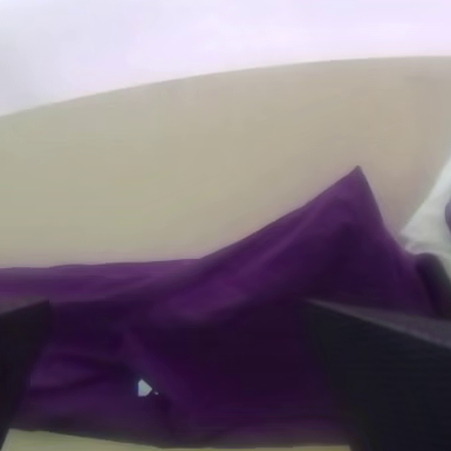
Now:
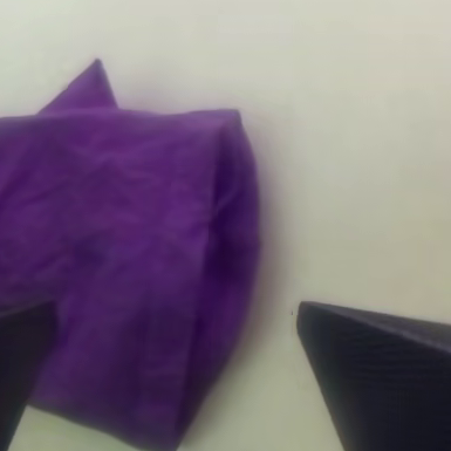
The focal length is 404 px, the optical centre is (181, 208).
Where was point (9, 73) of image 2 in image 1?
[8, 205]
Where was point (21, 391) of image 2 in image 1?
on the gripper
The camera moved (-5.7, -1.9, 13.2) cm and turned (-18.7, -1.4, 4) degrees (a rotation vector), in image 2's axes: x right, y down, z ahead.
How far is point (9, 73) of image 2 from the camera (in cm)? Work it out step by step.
Match in image 1: (8, 205)
Lens distortion: too large to triangulate
Depth ≈ 35.6 cm
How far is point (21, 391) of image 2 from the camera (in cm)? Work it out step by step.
Match in image 1: it moves with the camera, so can't triangulate
Depth ≈ 8.6 cm
